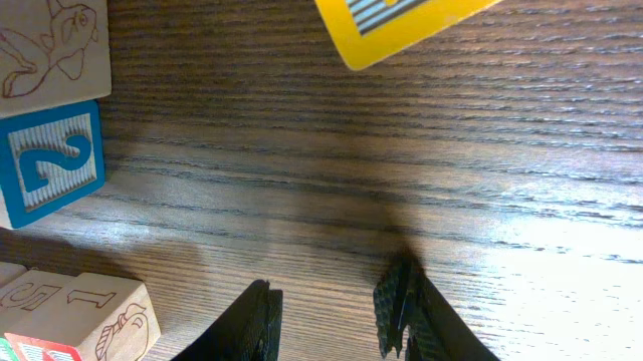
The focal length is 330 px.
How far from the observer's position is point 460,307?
0.096 m

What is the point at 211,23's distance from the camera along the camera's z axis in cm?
8.0

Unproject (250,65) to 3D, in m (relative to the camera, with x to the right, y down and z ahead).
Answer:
(-0.017, -0.029, 0.082)

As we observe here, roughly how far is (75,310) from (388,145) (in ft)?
0.386

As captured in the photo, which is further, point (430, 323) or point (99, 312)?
point (99, 312)

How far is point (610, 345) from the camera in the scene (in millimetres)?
89

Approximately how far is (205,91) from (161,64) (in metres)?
0.014

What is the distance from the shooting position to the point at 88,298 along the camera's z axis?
4.57 inches

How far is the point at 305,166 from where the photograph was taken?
0.293 feet

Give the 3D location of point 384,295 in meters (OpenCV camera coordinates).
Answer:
(0.019, 0.034, 0.094)

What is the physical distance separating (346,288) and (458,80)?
6.8 cm

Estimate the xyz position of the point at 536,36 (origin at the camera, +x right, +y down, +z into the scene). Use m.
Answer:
(0.044, -0.029, 0.065)

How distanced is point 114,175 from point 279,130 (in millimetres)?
62

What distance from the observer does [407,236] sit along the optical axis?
9.1 cm

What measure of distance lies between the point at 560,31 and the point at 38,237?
182mm

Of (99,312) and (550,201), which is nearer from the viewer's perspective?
(550,201)

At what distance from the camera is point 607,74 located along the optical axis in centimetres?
6.5

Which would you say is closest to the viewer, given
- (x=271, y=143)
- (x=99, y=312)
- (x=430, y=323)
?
(x=430, y=323)

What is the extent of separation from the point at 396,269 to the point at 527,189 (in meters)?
0.040

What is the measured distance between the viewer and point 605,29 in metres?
0.063

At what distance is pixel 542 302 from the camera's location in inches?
3.50

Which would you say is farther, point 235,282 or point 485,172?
point 235,282

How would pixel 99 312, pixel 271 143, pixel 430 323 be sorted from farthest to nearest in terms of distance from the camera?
1. pixel 99 312
2. pixel 271 143
3. pixel 430 323
